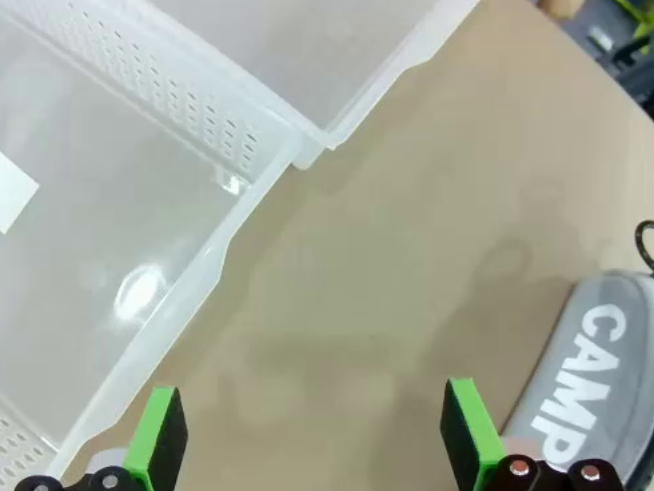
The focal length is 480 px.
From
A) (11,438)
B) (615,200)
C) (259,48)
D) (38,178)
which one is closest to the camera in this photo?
(11,438)

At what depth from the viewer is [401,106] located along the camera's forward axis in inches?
11.65

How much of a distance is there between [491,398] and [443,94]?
19.6cm

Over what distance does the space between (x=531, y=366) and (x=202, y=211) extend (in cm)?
22.2

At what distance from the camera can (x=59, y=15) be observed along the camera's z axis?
0.744ft

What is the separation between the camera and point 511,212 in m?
0.299

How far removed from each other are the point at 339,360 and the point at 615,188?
0.246 m

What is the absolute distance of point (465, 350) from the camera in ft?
0.910

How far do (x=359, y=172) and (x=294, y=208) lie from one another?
0.045m

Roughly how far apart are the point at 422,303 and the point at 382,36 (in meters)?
0.173

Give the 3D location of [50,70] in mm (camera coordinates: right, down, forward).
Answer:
(-170, -110, 253)

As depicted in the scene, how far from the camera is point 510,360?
0.282 meters

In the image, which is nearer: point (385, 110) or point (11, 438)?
point (11, 438)

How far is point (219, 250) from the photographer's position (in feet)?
0.610

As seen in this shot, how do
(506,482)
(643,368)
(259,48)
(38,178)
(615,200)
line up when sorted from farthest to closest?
(615,200)
(259,48)
(38,178)
(643,368)
(506,482)

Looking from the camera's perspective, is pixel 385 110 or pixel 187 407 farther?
pixel 385 110

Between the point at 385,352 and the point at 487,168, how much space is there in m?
0.135

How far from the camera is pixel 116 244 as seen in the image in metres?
0.245

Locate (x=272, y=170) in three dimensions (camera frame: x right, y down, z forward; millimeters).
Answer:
(-22, -31, 195)

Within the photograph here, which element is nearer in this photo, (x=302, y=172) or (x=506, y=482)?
(x=506, y=482)

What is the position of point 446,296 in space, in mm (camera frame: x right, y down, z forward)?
(71, 30, 281)

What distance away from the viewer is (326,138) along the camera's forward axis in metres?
0.200

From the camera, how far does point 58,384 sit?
225 mm
